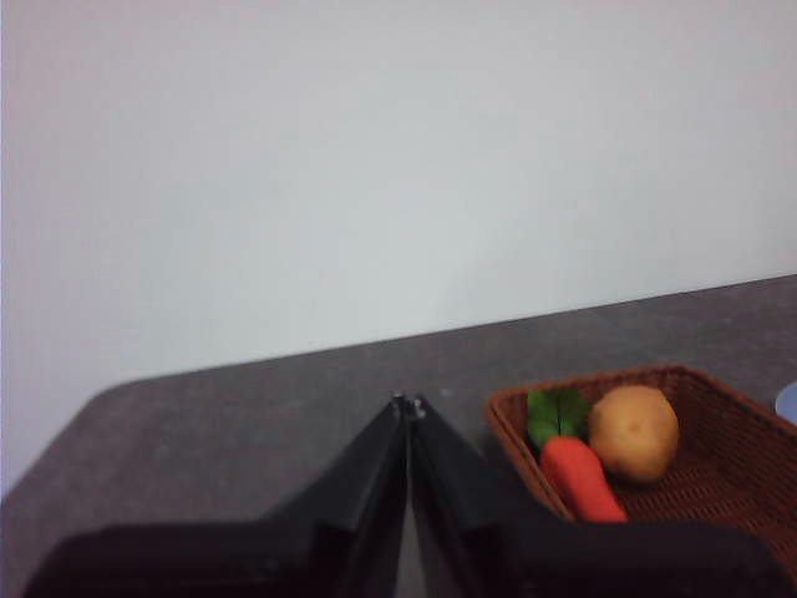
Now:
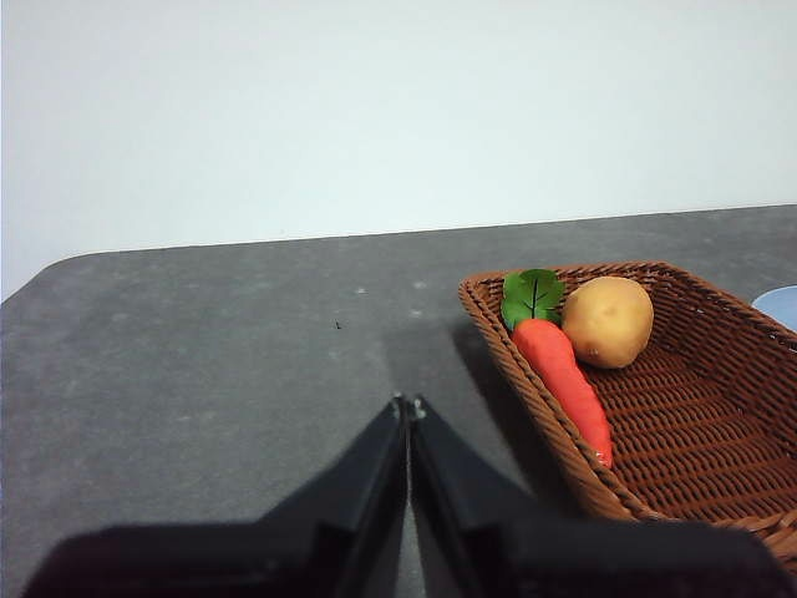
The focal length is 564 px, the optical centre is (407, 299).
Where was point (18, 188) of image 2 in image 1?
[64, 326]
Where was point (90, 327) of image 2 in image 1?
[135, 463]
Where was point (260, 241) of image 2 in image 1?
[290, 354]
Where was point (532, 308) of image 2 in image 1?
[558, 424]
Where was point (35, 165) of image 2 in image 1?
[80, 304]
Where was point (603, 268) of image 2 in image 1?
[624, 374]
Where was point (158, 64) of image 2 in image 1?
[191, 204]
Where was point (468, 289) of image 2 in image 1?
[493, 409]
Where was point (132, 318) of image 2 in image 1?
[174, 450]
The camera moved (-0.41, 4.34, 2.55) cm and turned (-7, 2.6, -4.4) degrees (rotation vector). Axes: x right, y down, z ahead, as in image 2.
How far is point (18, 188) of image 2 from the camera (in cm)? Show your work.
In image 1: (64, 326)
Lens distortion: small
Without the rotation = (64, 326) rotated by (7, -2.6, 4.4) degrees = (28, 228)
Parallax in y = 228 - 188 = 40 px
Pixels from centre = 228 - 299 = -71 px
Depth = (focal length · move down - pixels from centre · move ahead) / parallax = (564 · 4.34 - (-71) · 2.55) / 40 = (2447.76 - (-181.05)) / 40 = 2628.81 / 40 = 65.7 cm
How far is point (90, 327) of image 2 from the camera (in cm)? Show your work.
In image 1: (135, 463)
Lens distortion: small
Without the rotation = (135, 463) rotated by (7, -2.6, 4.4) degrees = (101, 371)
Parallax in y = 371 - 327 = 44 px
Pixels from centre = 371 - 299 = 72 px
Depth = (focal length · move down - pixels from centre · move ahead) / parallax = (564 · 4.34 - 72 · 2.55) / 44 = (2447.76 - 183.6) / 44 = 2264.16 / 44 = 51.5 cm
